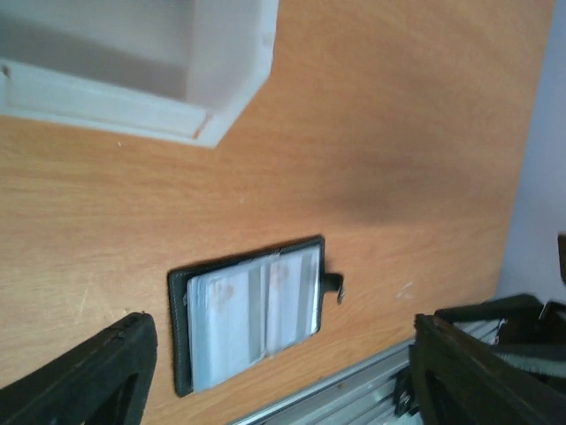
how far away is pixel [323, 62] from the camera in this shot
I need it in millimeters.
302
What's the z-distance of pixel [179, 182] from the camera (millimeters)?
239
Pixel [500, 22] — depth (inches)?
19.9
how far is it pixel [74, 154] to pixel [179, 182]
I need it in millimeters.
66
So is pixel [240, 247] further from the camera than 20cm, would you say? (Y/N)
Y.
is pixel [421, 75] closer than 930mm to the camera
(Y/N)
Y.
